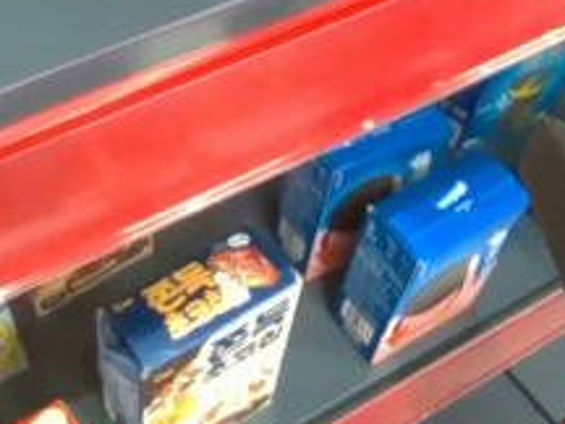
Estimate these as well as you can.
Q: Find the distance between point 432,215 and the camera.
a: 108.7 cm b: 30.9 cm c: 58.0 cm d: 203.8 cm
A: c
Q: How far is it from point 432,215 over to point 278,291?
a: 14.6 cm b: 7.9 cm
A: a
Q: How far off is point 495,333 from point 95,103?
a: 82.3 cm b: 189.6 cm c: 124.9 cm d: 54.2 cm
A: d
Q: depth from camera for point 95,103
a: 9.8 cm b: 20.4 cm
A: b
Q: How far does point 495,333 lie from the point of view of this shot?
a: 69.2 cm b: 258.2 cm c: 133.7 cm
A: a
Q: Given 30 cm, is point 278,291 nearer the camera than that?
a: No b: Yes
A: a
